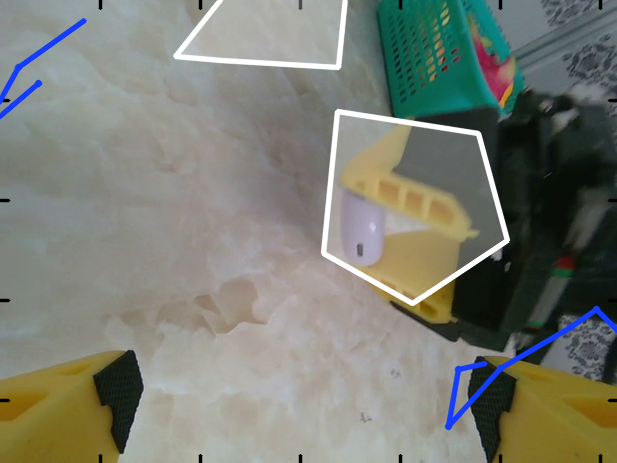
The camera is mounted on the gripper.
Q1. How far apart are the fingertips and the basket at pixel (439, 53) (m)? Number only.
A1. 0.400

